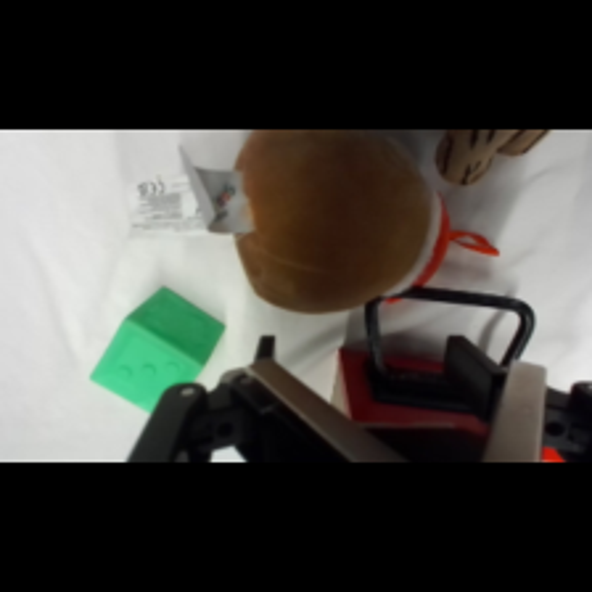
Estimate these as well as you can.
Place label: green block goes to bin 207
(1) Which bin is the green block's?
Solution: Bin 207
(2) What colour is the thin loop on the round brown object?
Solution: Red-orange
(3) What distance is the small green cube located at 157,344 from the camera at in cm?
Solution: 19.5
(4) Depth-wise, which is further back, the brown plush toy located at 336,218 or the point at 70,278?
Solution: point at 70,278
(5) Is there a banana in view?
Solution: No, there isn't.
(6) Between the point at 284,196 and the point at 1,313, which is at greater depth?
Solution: point at 1,313
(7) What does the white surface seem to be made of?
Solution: It seems to be made of cloth.
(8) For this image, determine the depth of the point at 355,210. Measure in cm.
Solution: 14.3
